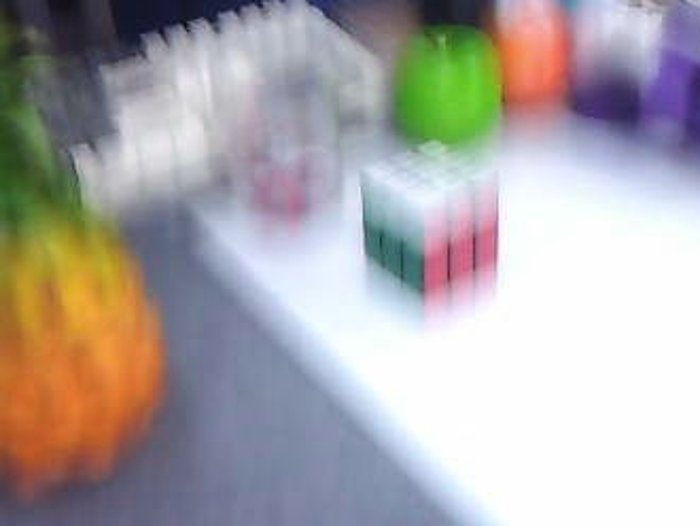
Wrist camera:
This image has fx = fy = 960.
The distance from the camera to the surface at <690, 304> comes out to 52 cm.
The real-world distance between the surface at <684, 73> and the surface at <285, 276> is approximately 29 cm.
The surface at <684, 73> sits 62 cm from the camera.
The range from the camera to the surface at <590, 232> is 59 cm.
